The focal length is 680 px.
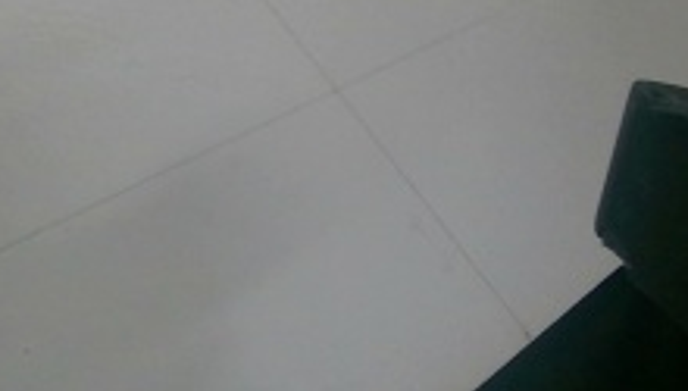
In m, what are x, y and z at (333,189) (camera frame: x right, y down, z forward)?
(-0.005, -0.002, 0.233)

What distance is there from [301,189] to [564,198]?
0.342 feet

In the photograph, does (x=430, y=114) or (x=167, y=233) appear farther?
(x=430, y=114)

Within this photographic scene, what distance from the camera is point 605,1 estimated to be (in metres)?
0.338

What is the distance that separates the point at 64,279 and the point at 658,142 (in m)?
0.153

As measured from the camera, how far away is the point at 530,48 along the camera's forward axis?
303 millimetres

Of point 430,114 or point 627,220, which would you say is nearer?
point 627,220

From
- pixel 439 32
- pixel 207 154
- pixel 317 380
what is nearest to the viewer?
pixel 317 380

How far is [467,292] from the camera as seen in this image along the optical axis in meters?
0.235

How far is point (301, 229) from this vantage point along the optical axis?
22.1 centimetres

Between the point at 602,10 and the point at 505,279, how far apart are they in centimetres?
16.0

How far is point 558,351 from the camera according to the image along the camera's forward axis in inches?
9.38

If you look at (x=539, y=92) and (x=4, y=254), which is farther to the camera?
(x=539, y=92)

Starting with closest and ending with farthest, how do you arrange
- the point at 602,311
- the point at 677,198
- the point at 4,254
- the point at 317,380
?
the point at 677,198 → the point at 4,254 → the point at 317,380 → the point at 602,311

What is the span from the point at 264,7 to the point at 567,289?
14.9 centimetres

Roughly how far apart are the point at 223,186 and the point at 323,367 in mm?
64

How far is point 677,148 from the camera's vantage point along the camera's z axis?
86 millimetres

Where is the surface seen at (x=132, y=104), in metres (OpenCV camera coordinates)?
(-0.070, -0.030, 0.218)

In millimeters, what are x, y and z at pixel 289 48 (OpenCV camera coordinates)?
(-21, -55, 254)

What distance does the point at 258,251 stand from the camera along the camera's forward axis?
211mm

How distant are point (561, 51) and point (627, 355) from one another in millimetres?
131

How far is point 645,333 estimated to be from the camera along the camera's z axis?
0.254 meters

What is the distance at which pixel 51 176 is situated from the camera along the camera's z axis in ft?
0.642
